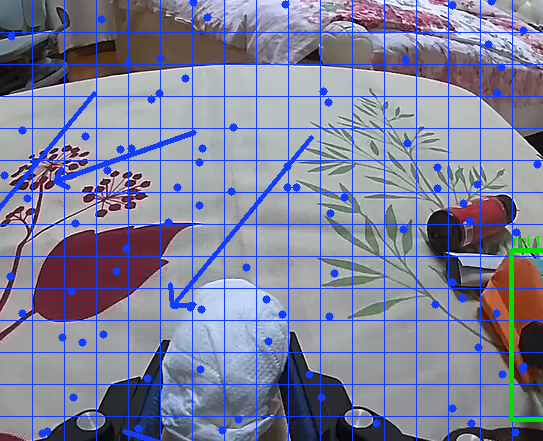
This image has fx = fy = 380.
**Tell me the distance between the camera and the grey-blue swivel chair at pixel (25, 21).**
171.0 centimetres

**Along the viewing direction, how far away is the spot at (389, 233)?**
19.4 centimetres

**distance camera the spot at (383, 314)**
15.5 centimetres

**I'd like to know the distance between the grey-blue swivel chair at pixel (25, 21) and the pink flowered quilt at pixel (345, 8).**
207.7 centimetres

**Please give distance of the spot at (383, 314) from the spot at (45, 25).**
251.5 centimetres

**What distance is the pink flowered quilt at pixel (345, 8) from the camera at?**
68.4 centimetres

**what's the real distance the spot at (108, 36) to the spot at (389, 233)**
286.4 centimetres

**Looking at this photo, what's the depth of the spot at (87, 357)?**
12.6 centimetres

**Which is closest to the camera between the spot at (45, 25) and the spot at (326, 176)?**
the spot at (326, 176)

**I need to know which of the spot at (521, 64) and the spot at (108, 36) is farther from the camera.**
the spot at (108, 36)

